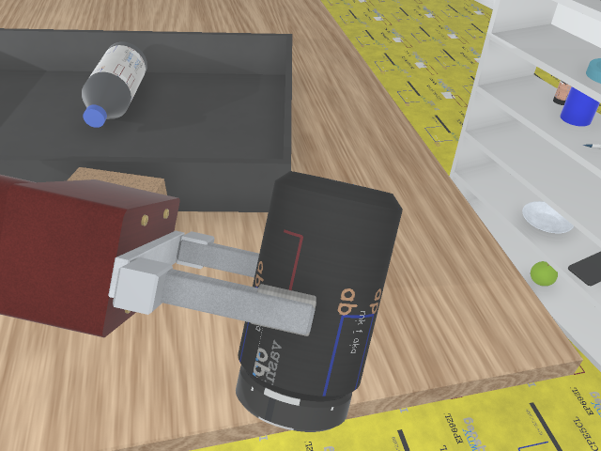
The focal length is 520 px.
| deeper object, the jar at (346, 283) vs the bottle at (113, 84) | The bottle. |
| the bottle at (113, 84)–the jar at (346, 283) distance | 67.0 centimetres. |
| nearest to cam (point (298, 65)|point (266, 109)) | Point (266, 109). |
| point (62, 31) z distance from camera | 89.4 centimetres. |
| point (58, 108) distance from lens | 83.8 centimetres. |
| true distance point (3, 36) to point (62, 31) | 10.5 centimetres. |
